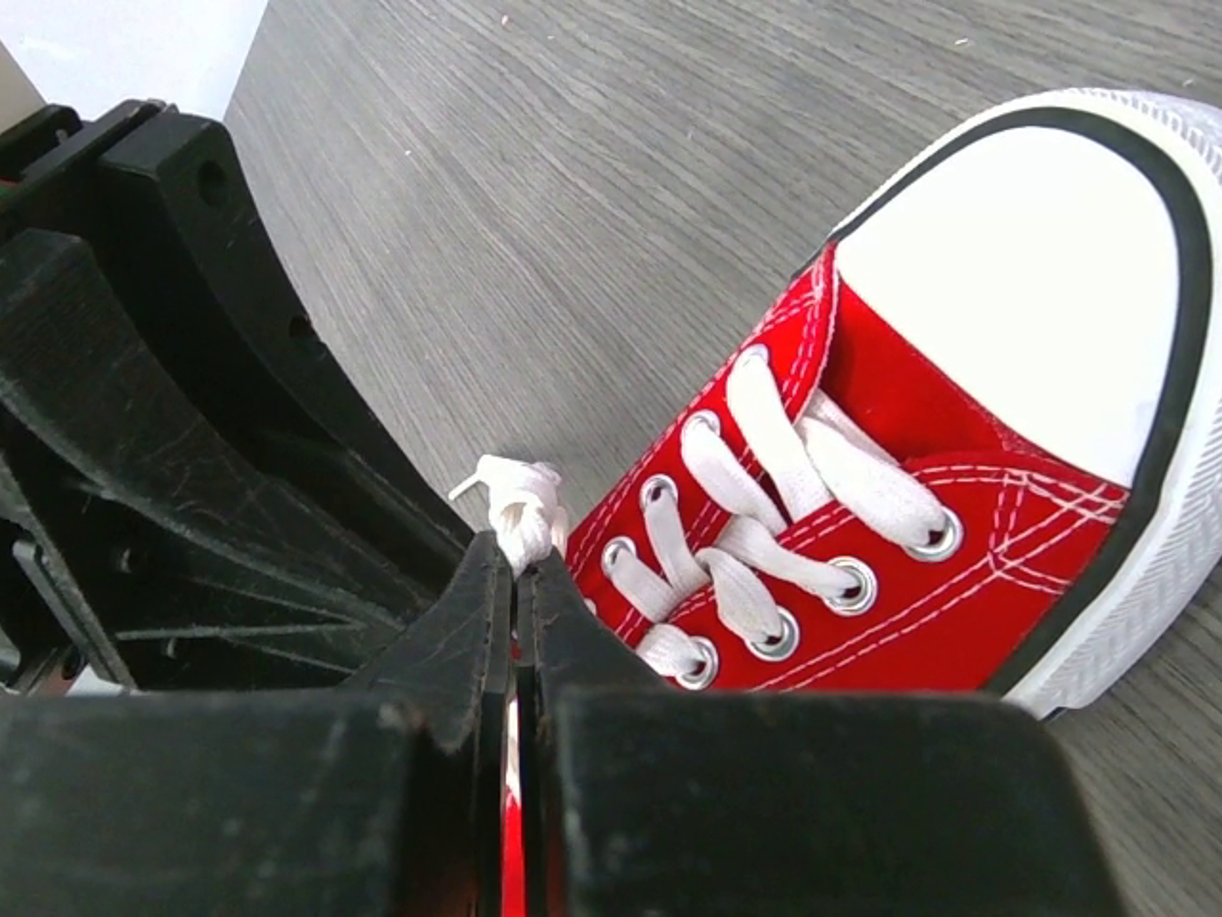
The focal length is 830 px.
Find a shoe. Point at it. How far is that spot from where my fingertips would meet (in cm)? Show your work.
Where the fingertips would meet: at (516, 555), depth: about 14.9 cm
Shoe: at (930, 507), depth: about 13.2 cm
Forward = object depth - fingertip depth = 13.2 - 14.9 = -1.7 cm
Right of the fingertips: about 6.7 cm
Down from the fingertips: about -1.0 cm
Total distance = sqrt(forward^2 + right^2 + down^2) = sqrt((-1.7)^2 + 6.7^2 + (-1.0)^2) = 7.0 cm
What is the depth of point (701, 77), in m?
0.243
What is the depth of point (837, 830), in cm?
3.1
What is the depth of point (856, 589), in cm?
14.0
